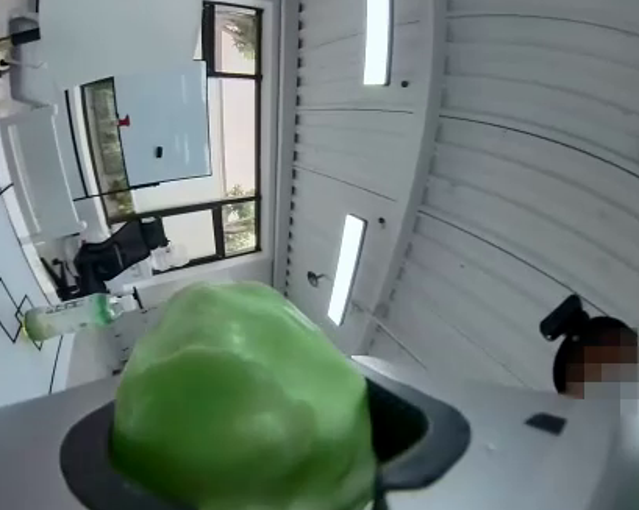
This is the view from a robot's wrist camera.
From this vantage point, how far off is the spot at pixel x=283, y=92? 2.53 m
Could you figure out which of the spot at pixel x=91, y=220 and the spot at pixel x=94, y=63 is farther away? the spot at pixel x=91, y=220
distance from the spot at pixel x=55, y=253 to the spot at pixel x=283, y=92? 3.06 m
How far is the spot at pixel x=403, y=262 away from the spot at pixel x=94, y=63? 2.24 m
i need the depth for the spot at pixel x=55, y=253 1.28 m
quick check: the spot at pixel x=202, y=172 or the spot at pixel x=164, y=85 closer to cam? the spot at pixel x=164, y=85
